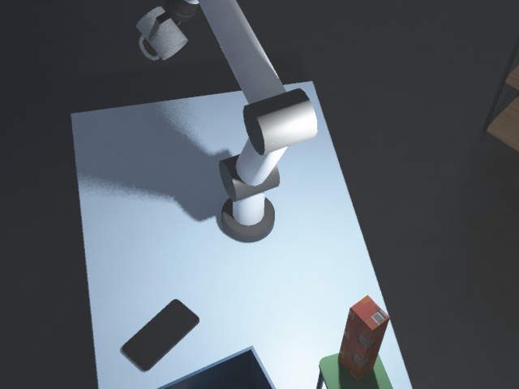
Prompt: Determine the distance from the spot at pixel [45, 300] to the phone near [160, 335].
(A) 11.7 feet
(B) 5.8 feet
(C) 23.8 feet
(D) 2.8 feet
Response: (D) 2.8 feet

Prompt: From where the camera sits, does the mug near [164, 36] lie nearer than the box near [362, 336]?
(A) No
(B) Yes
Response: (A) No

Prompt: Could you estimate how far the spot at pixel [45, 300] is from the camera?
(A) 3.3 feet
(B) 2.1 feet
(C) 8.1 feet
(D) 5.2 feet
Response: (C) 8.1 feet

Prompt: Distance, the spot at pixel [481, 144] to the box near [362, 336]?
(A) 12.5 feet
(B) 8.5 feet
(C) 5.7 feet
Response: (C) 5.7 feet

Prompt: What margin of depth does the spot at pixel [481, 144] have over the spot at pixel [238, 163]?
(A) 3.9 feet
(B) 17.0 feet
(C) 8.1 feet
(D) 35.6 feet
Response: (A) 3.9 feet

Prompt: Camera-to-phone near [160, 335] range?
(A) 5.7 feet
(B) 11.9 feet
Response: (A) 5.7 feet

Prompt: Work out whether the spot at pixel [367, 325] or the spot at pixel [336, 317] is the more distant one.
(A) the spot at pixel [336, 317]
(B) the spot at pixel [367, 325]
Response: (A) the spot at pixel [336, 317]

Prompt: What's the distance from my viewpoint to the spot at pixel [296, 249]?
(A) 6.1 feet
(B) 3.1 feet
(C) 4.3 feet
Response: (A) 6.1 feet

